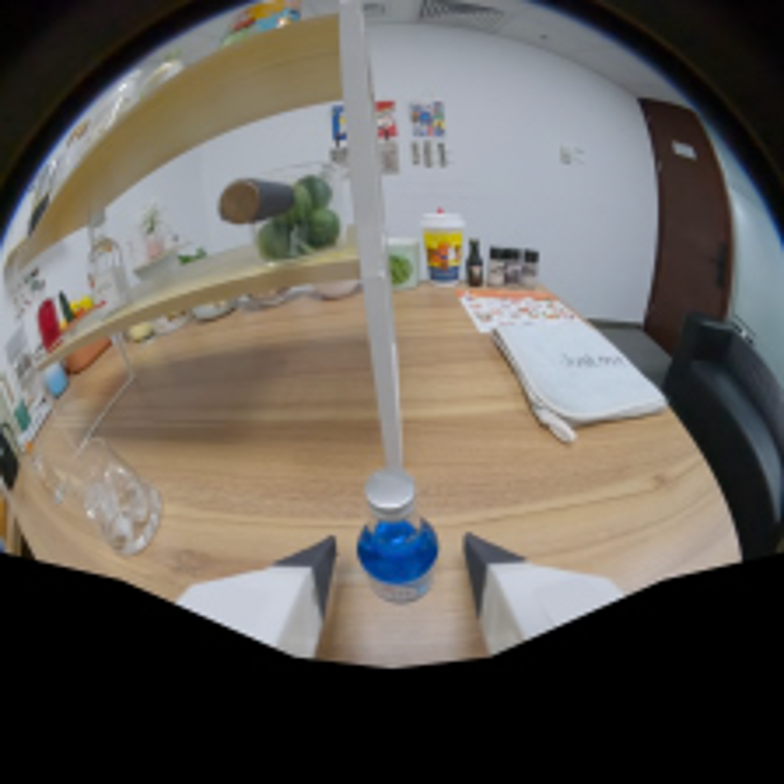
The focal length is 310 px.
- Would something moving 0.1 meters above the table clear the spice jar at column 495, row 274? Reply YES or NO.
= YES
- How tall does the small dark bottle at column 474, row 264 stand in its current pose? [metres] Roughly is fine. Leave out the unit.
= 0.09
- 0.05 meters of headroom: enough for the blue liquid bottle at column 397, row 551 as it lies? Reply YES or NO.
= NO
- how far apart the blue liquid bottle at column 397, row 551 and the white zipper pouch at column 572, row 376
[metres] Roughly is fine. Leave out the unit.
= 0.27
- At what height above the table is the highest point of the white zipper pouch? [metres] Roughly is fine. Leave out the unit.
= 0.02
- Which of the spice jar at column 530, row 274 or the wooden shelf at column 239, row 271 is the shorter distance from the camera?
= wooden shelf
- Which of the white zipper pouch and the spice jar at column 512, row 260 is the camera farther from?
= spice jar
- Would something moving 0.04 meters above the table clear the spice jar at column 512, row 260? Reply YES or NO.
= NO
